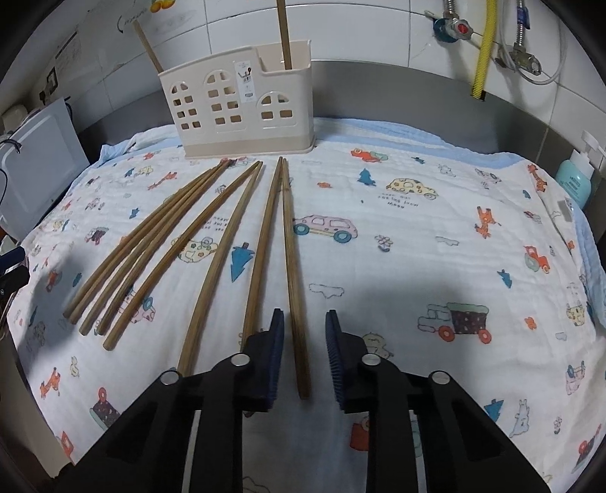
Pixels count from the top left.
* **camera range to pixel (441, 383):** 2.4 in
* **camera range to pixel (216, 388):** 2.4 in
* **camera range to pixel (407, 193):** 8.1 in
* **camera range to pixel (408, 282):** 5.7 in
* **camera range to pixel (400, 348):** 4.6 in
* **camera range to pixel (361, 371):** 2.9 in
